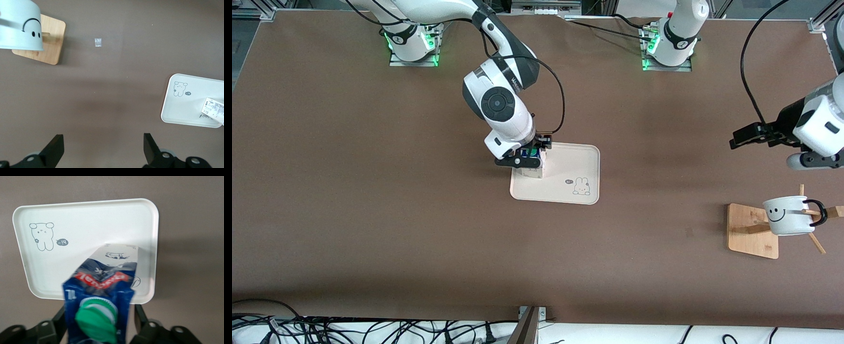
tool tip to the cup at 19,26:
228 mm
